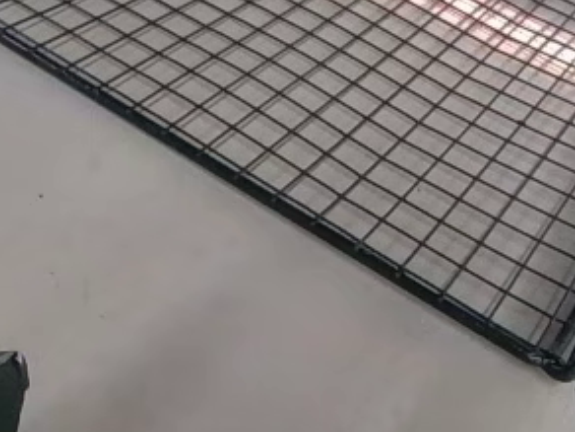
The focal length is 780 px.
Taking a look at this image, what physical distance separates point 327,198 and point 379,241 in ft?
0.059

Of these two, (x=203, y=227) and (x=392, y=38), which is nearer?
(x=203, y=227)

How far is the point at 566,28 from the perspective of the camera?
314mm

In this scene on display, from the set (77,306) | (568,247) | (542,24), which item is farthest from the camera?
(542,24)

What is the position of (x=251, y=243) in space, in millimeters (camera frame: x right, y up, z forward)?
(-9, -7, 188)

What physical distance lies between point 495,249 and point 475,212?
0.049 feet

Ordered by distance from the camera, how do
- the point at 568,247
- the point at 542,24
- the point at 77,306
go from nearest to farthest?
the point at 77,306 → the point at 568,247 → the point at 542,24

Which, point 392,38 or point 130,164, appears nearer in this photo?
point 130,164

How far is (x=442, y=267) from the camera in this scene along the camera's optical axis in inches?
7.86

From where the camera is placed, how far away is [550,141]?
0.841ft

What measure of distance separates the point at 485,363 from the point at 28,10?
0.160 meters

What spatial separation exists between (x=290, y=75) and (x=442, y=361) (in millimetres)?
105

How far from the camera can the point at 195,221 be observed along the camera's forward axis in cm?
18.8

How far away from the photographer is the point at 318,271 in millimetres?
187

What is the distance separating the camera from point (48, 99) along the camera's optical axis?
0.672 feet

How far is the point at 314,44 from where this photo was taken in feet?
0.847

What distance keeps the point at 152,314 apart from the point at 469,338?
75 mm

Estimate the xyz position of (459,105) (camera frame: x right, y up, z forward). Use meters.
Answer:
(0.054, 0.034, 0.256)

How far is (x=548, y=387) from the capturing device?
178mm

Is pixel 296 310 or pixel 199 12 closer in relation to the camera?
pixel 296 310

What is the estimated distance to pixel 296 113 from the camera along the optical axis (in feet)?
0.750

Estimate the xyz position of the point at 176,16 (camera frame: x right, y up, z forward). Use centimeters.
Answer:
(-3.5, 6.1, 24.7)
